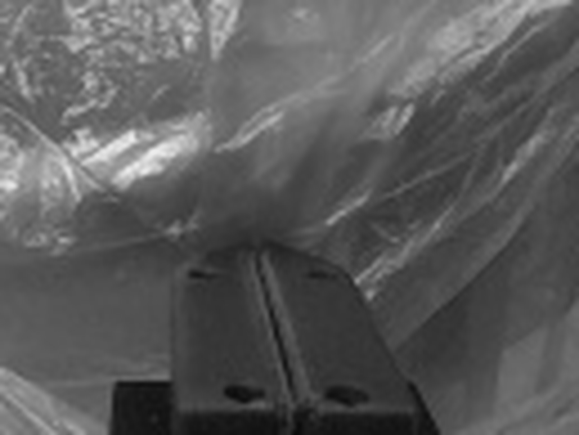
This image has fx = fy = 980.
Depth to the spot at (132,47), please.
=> 11.0 cm
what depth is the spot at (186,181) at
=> 10.3 cm
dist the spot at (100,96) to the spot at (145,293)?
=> 2.5 cm
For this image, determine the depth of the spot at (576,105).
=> 11.1 cm
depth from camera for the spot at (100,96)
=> 10.8 cm
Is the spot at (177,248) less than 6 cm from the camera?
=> no
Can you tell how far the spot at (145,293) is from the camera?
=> 11.8 cm
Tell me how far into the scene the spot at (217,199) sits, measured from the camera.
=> 10.5 cm
